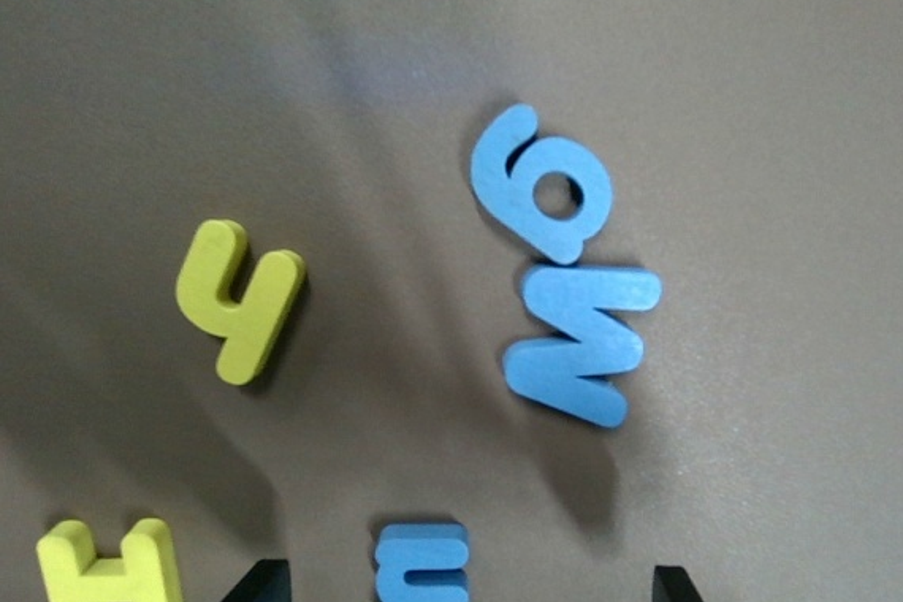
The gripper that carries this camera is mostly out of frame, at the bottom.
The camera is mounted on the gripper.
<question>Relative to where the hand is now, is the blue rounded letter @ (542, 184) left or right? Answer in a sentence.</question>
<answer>To center on the blue rounded letter @ (542, 184), the arm must translate right.</answer>
